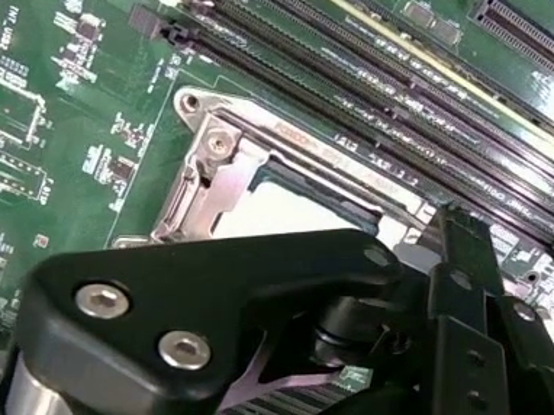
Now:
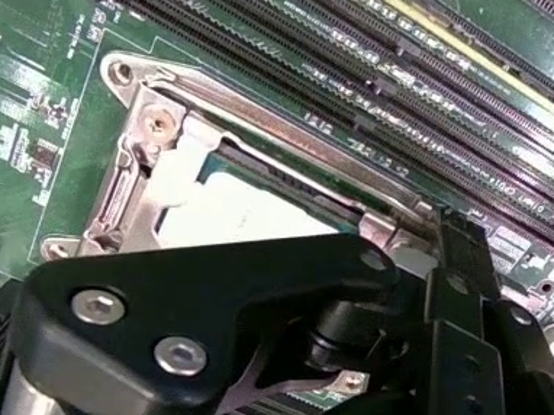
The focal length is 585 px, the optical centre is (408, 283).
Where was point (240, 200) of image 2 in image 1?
[282, 205]
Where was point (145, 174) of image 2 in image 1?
[205, 185]
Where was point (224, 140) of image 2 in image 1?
[270, 156]
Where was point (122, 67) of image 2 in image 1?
[190, 99]
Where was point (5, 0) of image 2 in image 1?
[103, 48]
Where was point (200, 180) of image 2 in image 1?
[250, 189]
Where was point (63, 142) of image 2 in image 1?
[138, 159]
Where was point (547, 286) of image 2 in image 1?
[532, 276]
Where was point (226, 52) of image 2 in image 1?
[275, 87]
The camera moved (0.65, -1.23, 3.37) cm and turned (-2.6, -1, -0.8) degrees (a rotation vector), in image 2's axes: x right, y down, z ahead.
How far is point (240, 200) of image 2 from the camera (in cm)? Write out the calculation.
In image 1: (282, 205)
Lens distortion: small
Corrected for the turn = (282, 205) rotated by (2.6, 1, 0.8) degrees = (293, 176)
Shift in x = 293 - 240 = 53 px
Pixels from centre = 293 - 408 = -115 px
Depth = (focal length · move right - pixels from centre · move ahead) / shift = (585 · 0.65 - (-115) · 3.37) / 53 = (380.25 - (-387.55)) / 53 = 767.8 / 53 = 14.5 cm
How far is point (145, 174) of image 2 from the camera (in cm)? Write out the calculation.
In image 1: (205, 185)
Lens distortion: small
Corrected for the turn = (205, 185) rotated by (2.6, 1, 0.8) degrees = (216, 155)
Shift in x = 216 - 145 = 71 px
Pixels from centre = 216 - 408 = -192 px
Depth = (focal length · move right - pixels from centre · move ahead) / shift = (585 · 0.65 - (-192) · 3.37) / 71 = (380.25 - (-647.04)) / 71 = 1027.29 / 71 = 14.5 cm
